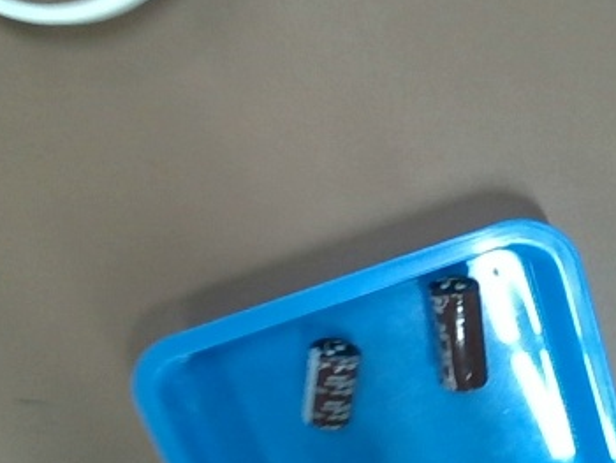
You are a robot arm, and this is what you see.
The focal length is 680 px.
1. Find the depth of pixel (212, 430).
42.8 cm.
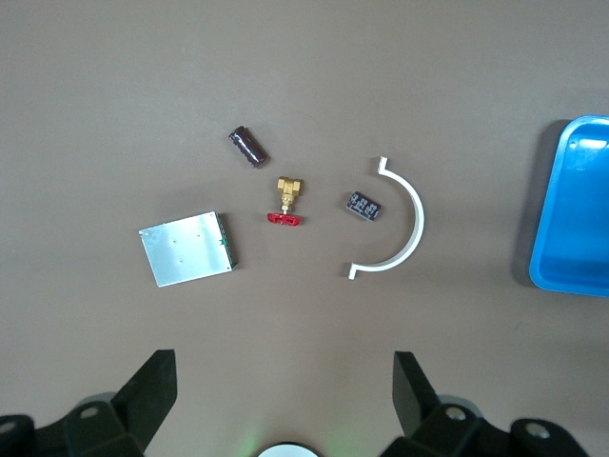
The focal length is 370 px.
2. Find the depth of pixel (582, 404).
63.9 cm.
